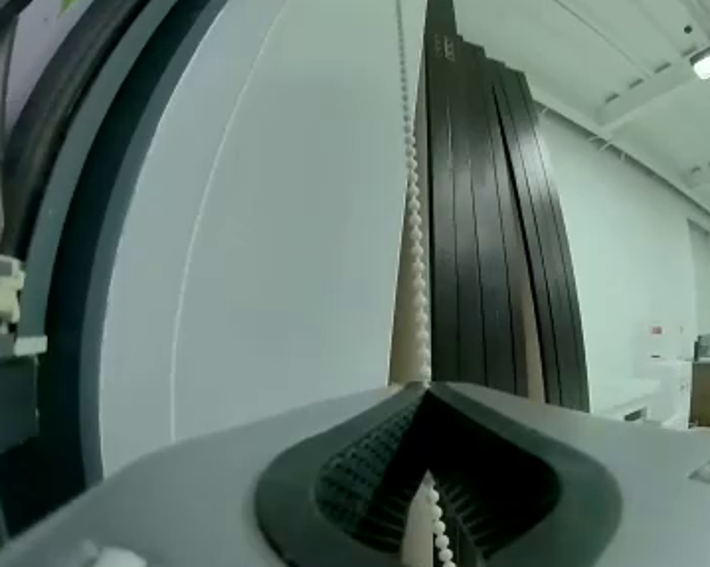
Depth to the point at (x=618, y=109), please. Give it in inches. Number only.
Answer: 58.7
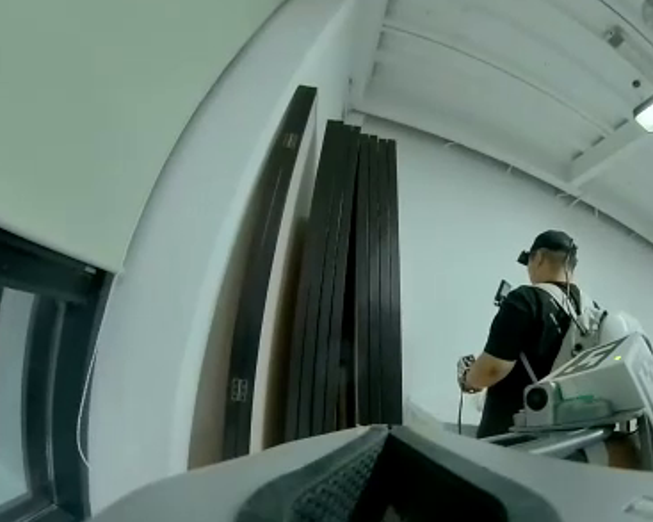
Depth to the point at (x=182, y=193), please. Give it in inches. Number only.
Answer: 20.1
